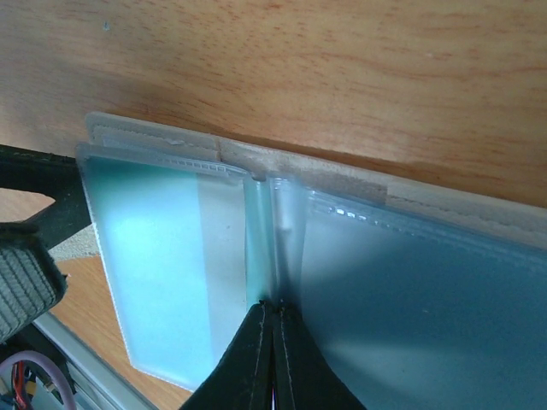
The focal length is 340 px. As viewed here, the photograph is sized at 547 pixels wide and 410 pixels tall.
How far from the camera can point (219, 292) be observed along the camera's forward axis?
3.87 inches

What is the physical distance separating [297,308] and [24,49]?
0.136 meters

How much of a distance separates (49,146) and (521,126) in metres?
0.164

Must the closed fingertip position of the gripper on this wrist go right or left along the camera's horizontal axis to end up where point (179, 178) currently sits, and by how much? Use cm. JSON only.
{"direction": "left", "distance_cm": 2.4}

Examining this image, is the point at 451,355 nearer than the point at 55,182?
Yes

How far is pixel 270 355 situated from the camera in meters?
0.069

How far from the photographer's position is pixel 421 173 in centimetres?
6.1

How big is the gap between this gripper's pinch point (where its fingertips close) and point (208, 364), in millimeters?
39

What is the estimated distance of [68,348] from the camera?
0.865 feet

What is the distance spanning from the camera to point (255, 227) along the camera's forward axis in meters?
0.082

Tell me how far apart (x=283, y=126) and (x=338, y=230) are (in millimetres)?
25

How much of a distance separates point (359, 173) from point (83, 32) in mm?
94

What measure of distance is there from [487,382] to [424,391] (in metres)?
0.014

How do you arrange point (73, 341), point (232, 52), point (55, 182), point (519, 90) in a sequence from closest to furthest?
point (519, 90) < point (232, 52) < point (55, 182) < point (73, 341)

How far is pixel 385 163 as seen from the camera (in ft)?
0.211

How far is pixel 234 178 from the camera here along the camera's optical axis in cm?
7.9

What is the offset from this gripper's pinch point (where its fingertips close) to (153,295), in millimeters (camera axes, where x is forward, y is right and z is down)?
(18, -40, -3)

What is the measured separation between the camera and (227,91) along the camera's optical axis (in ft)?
0.259

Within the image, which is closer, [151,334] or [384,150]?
[384,150]

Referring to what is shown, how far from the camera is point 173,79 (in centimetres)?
8.7

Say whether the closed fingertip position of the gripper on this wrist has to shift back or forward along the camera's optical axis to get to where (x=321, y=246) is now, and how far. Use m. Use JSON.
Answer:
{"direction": "back", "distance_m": 0.021}

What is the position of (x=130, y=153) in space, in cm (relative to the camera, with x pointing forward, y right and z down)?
(9.1, -3.8, -1.3)

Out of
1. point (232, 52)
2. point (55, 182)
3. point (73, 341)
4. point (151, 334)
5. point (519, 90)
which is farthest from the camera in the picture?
point (73, 341)

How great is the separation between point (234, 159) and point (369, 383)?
0.212 feet

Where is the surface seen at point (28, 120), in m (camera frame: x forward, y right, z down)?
(0.146, -0.107, -0.036)

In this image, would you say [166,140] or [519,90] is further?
[166,140]

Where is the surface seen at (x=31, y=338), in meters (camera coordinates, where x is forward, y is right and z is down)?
(0.280, -0.202, 0.115)
